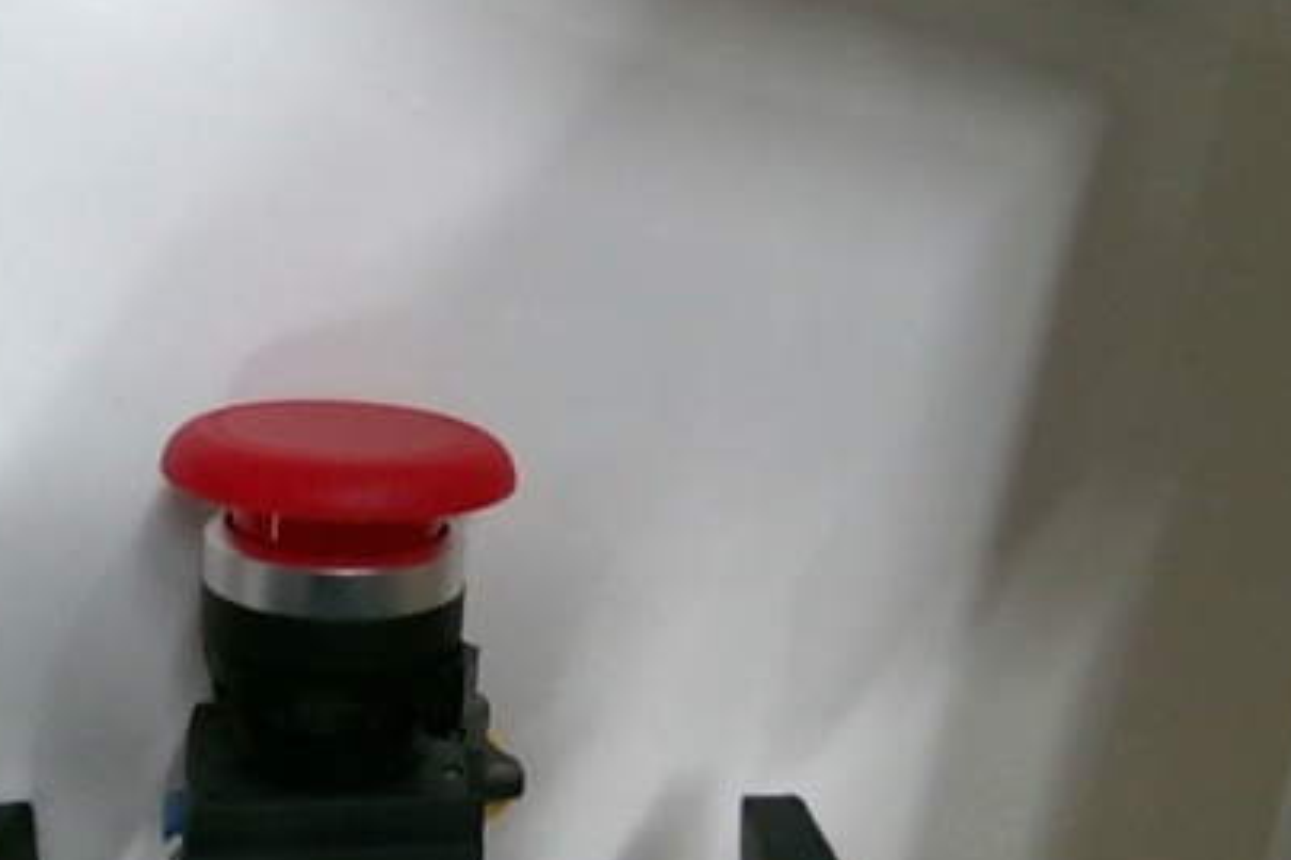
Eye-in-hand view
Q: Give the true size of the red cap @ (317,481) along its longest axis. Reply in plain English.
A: Estimated 3.8 centimetres.
